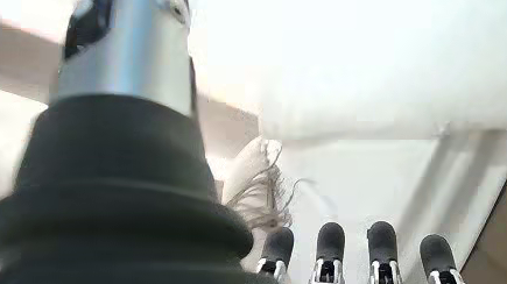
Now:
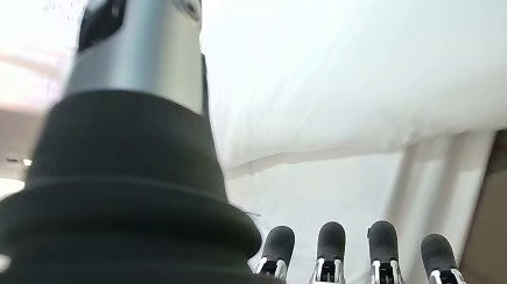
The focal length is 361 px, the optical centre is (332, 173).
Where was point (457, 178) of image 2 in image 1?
[485, 171]
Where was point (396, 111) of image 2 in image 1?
[434, 106]
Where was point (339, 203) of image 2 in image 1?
[380, 178]
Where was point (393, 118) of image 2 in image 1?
[430, 111]
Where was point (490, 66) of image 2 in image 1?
out of view
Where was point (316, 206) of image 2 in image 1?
[362, 179]
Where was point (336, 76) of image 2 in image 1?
[391, 71]
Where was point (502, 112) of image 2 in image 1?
out of view
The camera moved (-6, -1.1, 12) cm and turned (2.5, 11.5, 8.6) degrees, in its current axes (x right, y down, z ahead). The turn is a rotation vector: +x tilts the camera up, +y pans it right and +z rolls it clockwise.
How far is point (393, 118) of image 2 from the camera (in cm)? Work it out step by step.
Match in image 1: (430, 111)
Lens distortion: small
Corrected for the turn = (430, 111) rotated by (-2.5, -11.5, -8.6) degrees = (346, 121)
Shift in x = 346 − 393 = -47 px
Pixels from centre = 346 − 332 = 14 px
Depth = (focal length × move right − pixels from centre × move ahead) ÷ shift = (361 × (-6) − 14 × 12) ÷ (-47) = (-2166 − 168) ÷ (-47) = -2334 ÷ (-47) = 49.7 cm
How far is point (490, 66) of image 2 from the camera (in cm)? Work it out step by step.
Match in image 1: out of view, so can't triangulate
Depth by eye ≈ 41.8 cm
